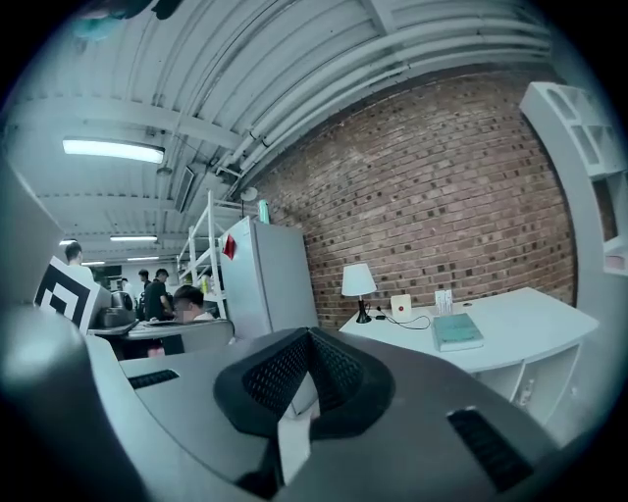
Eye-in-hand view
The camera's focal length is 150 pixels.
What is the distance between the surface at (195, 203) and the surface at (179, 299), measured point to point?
About 181.7 centimetres.
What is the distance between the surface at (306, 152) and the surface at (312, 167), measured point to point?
About 19.3 centimetres.
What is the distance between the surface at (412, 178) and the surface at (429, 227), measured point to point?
About 32.5 centimetres.
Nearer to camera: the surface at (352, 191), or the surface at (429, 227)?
The surface at (429, 227).
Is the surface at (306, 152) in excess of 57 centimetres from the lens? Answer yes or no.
Yes.
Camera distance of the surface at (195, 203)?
About 187.3 centimetres.
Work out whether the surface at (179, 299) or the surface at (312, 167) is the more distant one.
The surface at (312, 167).
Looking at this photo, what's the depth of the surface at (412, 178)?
About 77.4 centimetres.
